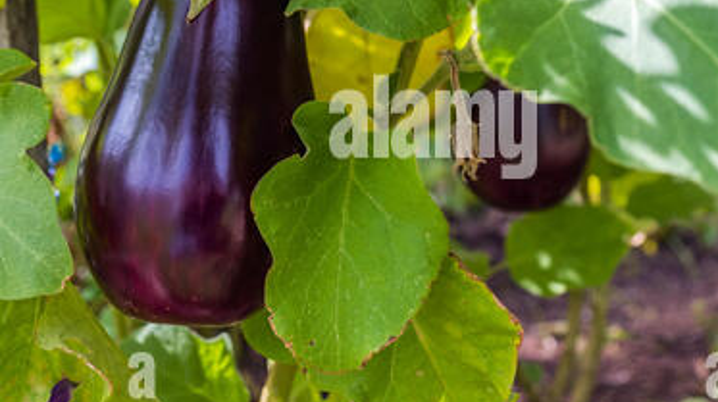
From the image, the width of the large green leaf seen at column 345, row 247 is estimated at 3 inches.
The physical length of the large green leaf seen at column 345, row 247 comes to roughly 4 inches.
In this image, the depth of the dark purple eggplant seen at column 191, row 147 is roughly 24 inches.
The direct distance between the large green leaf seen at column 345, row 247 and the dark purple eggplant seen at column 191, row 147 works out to 3 inches.
